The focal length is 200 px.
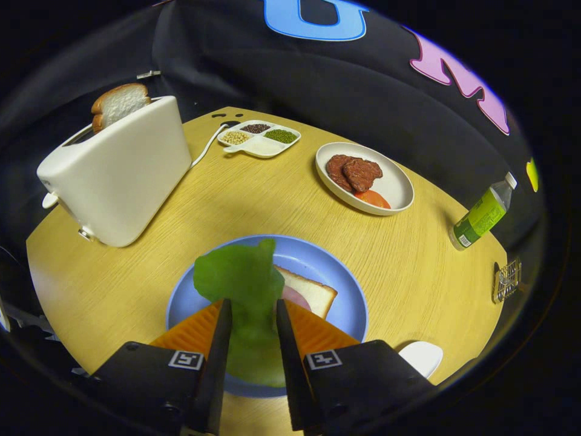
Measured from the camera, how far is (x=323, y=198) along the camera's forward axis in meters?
0.307

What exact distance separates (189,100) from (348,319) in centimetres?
98.9

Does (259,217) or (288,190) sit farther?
(288,190)

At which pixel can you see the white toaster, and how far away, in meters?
(125, 175), 0.156 meters

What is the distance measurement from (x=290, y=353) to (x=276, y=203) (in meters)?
0.233

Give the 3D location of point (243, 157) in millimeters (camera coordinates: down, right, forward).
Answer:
(-134, -85, 354)

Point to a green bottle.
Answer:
(481, 217)

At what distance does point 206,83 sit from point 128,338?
2.929ft

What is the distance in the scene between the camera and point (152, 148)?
0.616ft

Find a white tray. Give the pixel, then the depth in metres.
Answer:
[397,182], 0.360 metres

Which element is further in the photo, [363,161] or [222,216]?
[363,161]

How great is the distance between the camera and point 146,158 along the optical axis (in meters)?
0.184

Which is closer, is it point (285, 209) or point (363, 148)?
point (285, 209)

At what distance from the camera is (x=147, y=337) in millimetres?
131

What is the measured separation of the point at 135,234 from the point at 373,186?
1.281 feet

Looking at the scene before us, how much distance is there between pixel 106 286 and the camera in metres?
0.152

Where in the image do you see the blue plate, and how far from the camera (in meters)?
(316, 251), 0.210 meters

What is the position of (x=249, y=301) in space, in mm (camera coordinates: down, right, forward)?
(73, -29, 136)

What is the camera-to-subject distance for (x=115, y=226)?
0.159 meters

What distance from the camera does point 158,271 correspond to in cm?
18.6

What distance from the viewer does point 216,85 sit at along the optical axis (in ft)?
1.816
